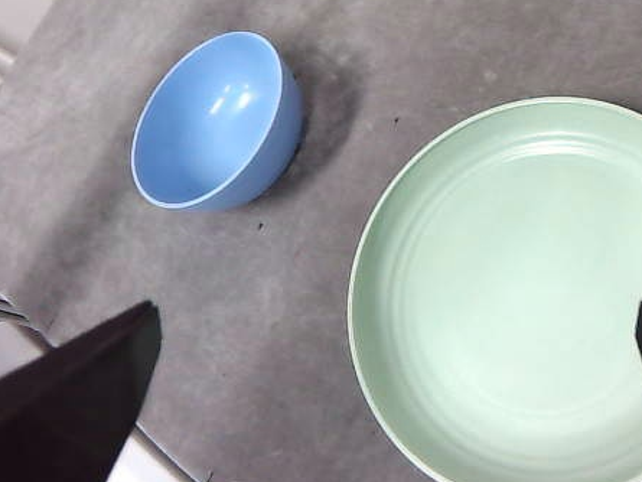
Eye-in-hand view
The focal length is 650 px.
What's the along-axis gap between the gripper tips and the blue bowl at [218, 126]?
37.6 centimetres
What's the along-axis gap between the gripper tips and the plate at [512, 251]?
20.2 centimetres
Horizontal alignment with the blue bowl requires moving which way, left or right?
left
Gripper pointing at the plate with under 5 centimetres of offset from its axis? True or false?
false
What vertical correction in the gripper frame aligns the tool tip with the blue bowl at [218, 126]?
8.3 centimetres down
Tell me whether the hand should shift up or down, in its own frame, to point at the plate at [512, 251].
down
